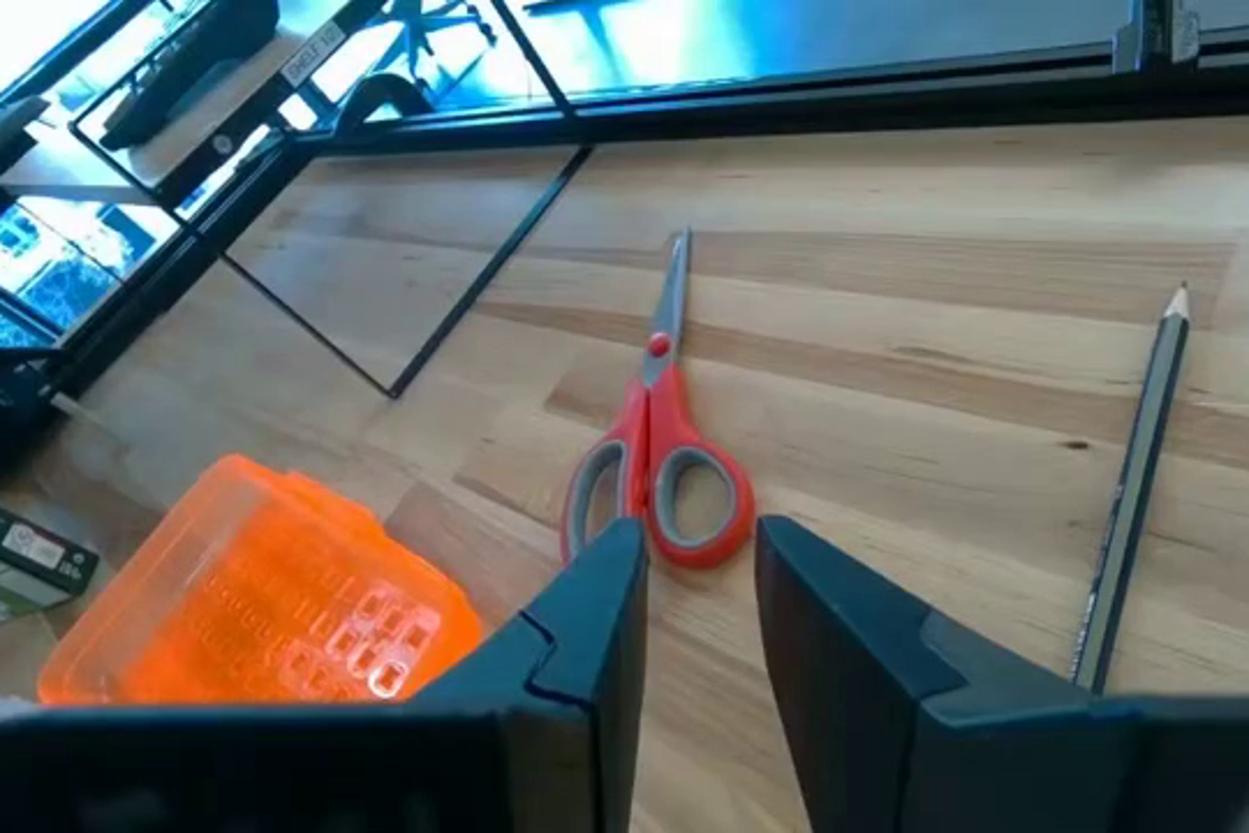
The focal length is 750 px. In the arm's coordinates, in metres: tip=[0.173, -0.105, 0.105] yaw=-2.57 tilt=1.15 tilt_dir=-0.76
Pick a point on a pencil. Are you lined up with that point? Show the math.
Pencil: pixel (1146, 440)
Where the gripper would land, going straight down: (904, 775)
Offset right in the image ≈ 0.086 m
Offset up in the image ≈ 0.076 m
Image right, in the arm's axes = (cos(yaw), sin(yaw)) = (cos(-2.57), sin(-2.57)) = (-0.841, -0.541)
Image up, in the arm's axes = (-sin(yaw), cos(yaw)) = (0.541, -0.841)
Move = offset right * image right + offset up * image up = 0.086 * (-0.841, -0.541) + 0.076 * (0.541, -0.841) = (-0.031, -0.110) m
Goal = tip + move = (0.173, -0.105) + (-0.031, -0.110) = (0.142, -0.215) m
Length of the move = sqrt((-0.031)^2 + (-0.110)^2) = 0.114 m
Lined up (within 0.02 m)? 0.114 >= 0.02, so no
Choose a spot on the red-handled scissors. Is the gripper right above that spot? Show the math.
Red-handled scissors: pixel (653, 443)
Where the gripper would land, going straight down: (904, 775)
Offset right in the image ≈ -0.063 m
Offset up in the image ≈ 0.125 m
Image right, in the arm's axes = (cos(yaw), sin(yaw)) = (cos(-2.57), sin(-2.57)) = (-0.841, -0.541)
Image up, in the arm's axes = (-sin(yaw), cos(yaw)) = (0.541, -0.841)
Move = offset right * image right + offset up * image up = -0.063 * (-0.841, -0.541) + 0.125 * (0.541, -0.841) = (0.121, -0.071) m
Goal = tip + move = (0.173, -0.105) + (0.121, -0.071) = (0.294, -0.176) m
Length of the move = sqrt(0.121^2 + (-0.071)^2) = 0.140 m
Lined up (within 0.02 m)? 0.140 >= 0.02, so no
